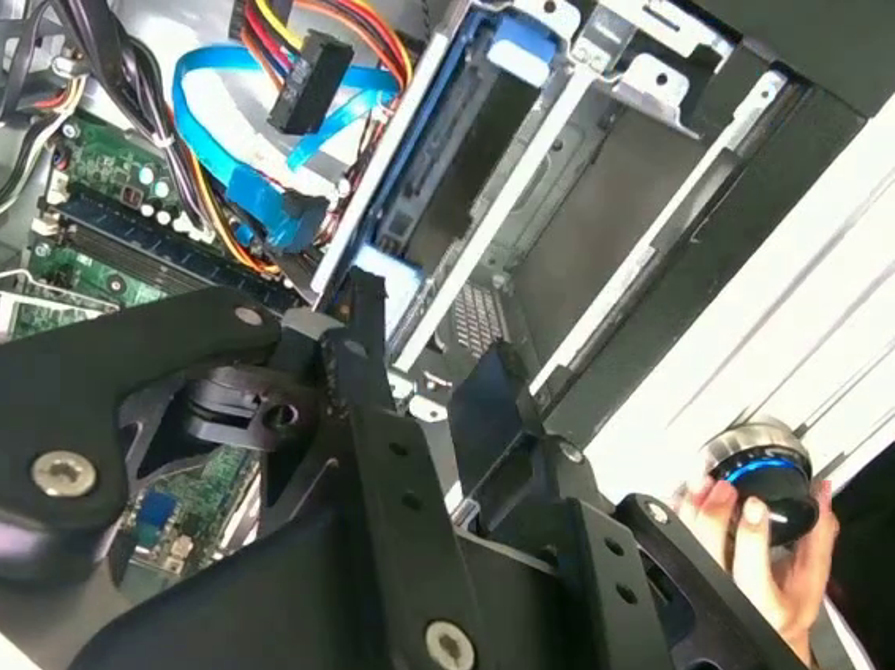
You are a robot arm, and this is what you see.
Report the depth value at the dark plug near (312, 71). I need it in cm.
Its depth is about 14.8cm.
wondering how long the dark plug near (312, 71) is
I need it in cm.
Roughly 2.5cm at its longest.
